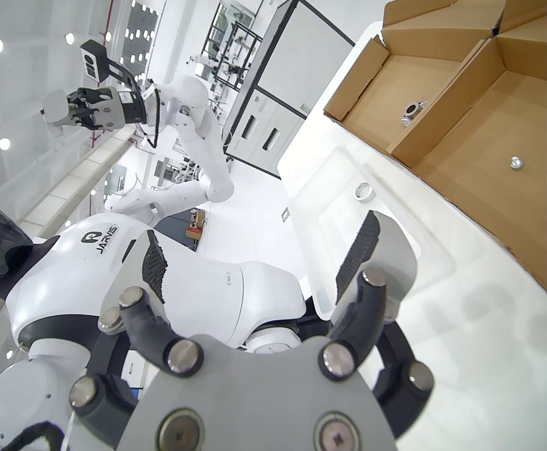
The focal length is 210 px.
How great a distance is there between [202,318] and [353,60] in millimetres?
893

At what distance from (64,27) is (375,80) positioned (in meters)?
5.865

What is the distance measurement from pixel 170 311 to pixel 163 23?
6693mm

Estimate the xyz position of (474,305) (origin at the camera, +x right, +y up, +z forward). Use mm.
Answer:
(273, -111, 236)

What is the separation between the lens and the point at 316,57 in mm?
878

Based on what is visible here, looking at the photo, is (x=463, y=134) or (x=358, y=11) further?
(x=358, y=11)

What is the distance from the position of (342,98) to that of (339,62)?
524mm

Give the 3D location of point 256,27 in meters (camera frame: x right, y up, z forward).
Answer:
(-0.112, 4.803, 4.896)

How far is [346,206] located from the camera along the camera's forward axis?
0.488m

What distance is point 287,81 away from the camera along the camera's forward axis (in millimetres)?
923

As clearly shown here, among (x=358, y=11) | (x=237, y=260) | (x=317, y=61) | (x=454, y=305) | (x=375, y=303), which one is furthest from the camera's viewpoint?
(x=237, y=260)

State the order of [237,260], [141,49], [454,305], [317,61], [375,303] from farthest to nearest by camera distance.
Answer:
[141,49] > [237,260] > [317,61] > [454,305] > [375,303]

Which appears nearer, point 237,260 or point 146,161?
point 237,260

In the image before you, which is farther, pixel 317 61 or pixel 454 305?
pixel 317 61

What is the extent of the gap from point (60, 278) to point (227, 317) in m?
0.321

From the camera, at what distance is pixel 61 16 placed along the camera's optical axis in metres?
3.202

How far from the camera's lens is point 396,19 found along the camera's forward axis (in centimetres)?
45.4

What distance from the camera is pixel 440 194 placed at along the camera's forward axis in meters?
0.299

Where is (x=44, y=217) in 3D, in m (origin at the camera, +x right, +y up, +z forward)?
(-4.625, 0.027, 4.212)

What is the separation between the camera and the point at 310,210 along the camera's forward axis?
55.3cm

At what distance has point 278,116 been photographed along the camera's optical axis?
100.9cm

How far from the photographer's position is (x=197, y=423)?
0.044 m

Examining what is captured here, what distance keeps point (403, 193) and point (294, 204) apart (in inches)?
9.64
